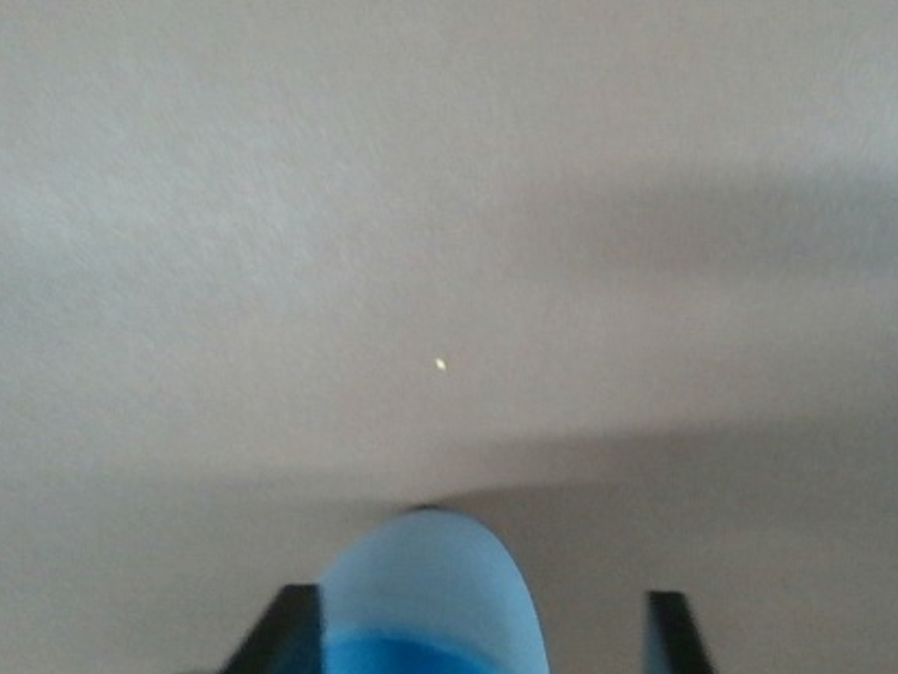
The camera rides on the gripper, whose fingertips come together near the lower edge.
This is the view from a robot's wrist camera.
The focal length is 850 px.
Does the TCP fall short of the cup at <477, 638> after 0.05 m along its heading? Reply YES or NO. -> NO
